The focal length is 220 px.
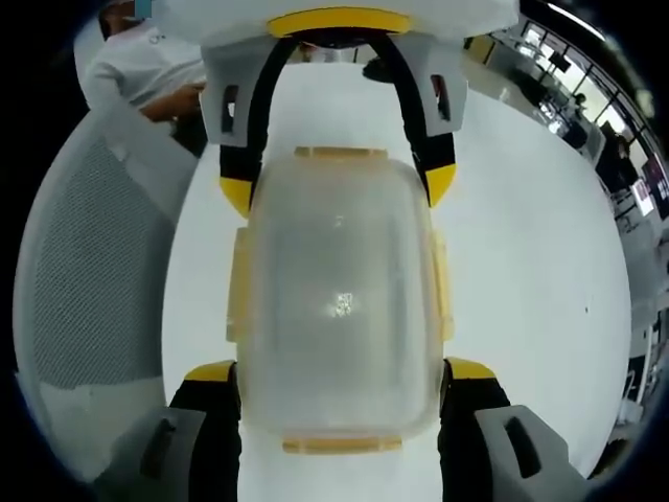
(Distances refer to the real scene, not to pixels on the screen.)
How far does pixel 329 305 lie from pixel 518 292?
22.4cm

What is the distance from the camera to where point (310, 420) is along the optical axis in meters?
0.098

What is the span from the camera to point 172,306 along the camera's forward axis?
0.554 ft

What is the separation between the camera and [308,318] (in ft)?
0.372

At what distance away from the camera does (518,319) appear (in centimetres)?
17.9

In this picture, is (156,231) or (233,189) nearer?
(233,189)

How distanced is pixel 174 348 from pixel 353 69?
50.8 cm

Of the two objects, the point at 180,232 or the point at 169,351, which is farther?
the point at 180,232

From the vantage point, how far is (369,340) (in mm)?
112

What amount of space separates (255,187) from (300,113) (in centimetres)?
19.6

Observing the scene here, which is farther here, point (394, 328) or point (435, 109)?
point (394, 328)

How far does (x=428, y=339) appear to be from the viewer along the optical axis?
112 millimetres

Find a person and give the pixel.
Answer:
[147, 73]

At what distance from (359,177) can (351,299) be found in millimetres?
80

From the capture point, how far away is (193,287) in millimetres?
177

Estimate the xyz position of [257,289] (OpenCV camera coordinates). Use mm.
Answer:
(-44, 17, 114)

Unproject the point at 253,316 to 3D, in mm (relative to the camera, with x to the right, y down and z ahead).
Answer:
(-46, 32, 111)

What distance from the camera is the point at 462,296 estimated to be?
185mm
